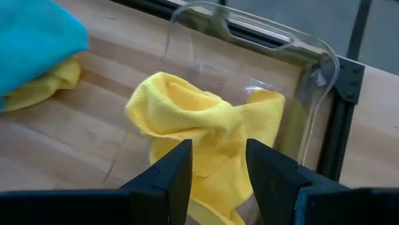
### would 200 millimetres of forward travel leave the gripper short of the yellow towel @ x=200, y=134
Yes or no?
No.

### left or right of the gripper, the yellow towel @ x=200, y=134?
Left, I think.

